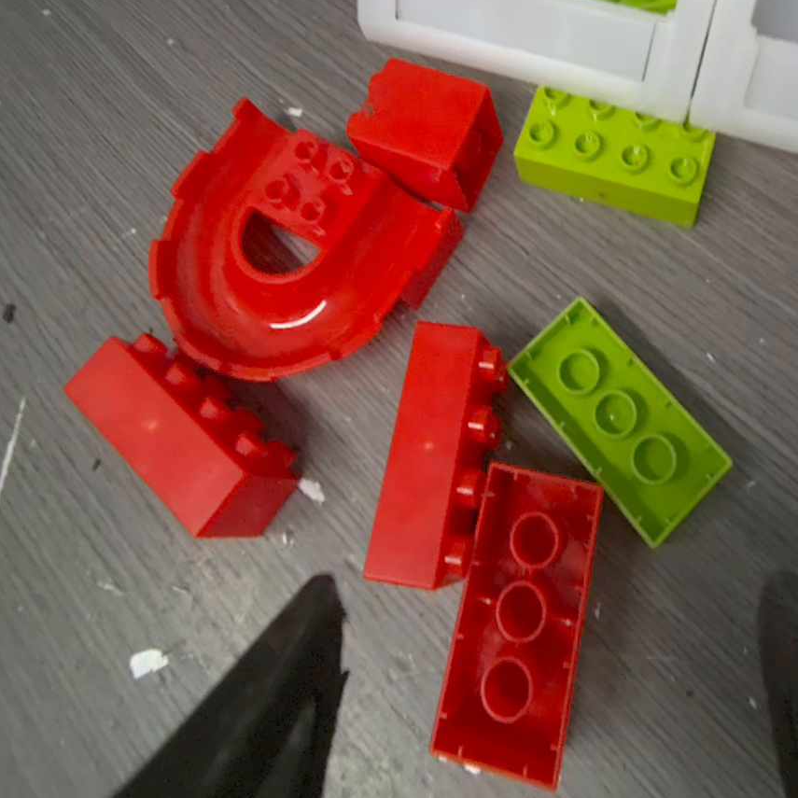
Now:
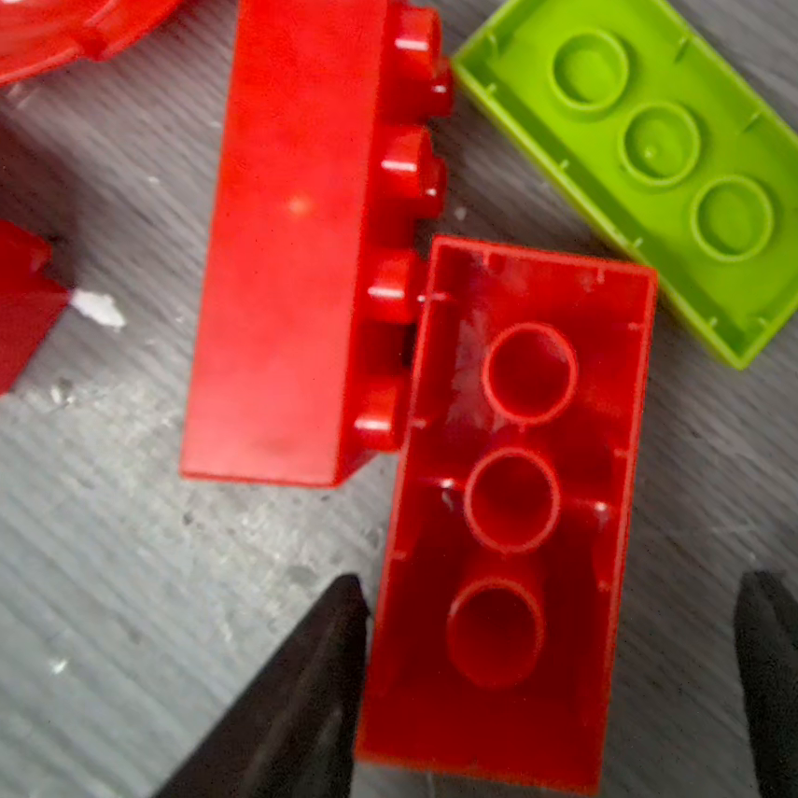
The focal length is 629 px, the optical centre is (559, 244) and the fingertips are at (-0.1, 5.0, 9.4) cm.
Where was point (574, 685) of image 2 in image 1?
[547, 726]
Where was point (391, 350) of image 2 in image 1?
[465, 521]
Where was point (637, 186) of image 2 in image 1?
[602, 437]
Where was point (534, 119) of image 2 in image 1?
[550, 397]
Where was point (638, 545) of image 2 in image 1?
[600, 661]
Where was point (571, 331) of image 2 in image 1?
[557, 518]
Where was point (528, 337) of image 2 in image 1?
[534, 519]
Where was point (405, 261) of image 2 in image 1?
[475, 475]
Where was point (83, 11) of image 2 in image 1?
[329, 333]
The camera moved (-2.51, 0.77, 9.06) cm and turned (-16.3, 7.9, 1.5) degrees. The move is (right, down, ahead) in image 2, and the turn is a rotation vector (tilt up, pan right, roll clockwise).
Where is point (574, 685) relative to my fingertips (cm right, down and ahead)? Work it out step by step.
In image 1: (547, 726)
Lens distortion: small, but non-square pixels can throw off triangulation
Depth by eye ≈ 8.7 cm
Right of the camera ≈ 0.2 cm
Down from the camera ≈ 5.7 cm
Offset = (right, down, depth) − fingertips = (0.2, 5.7, 8.7) − (-0.1, 5.0, 9.4) = (0.3, 0.7, -0.7) cm
Would closing now pinch that exact spot? yes
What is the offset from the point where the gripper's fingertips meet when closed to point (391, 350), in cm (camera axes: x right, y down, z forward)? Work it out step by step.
In image 1: (465, 521)
Lens distortion: small, but non-square pixels can throw off triangulation
Depth by eye ≈ 8.7 cm
Right of the camera = (x − centre x) × depth ÷ focal length = (391 − 559) × 8.7 ÷ 629 = -2.3 cm
Down from the camera = (y − centre y) × depth ÷ focal length = (350 − 244) × 8.7 ÷ 629 = 1.5 cm
Offset = (right, down, depth) − fingertips = (-2.3, 1.5, 8.7) − (-0.1, 5.0, 9.4) = (-2.2, -3.5, -0.7) cm
Would closing now pinch that exact spot? no
